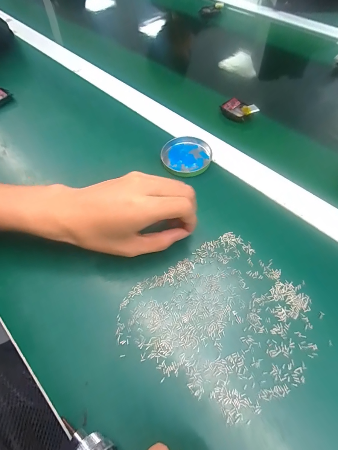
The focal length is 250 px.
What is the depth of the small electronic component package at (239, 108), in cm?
39.4
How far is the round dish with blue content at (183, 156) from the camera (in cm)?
33.5
